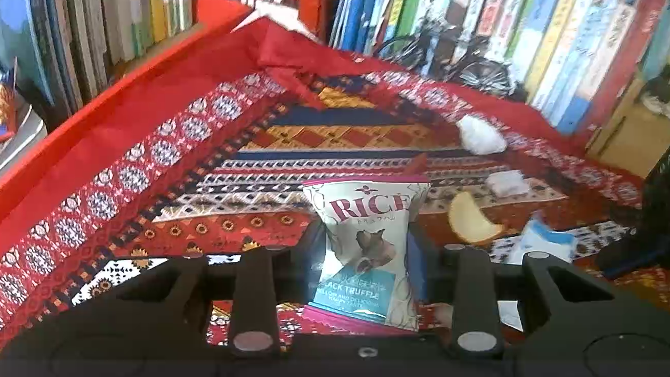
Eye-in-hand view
object width the white tissue located at 478,135 - 4.9cm
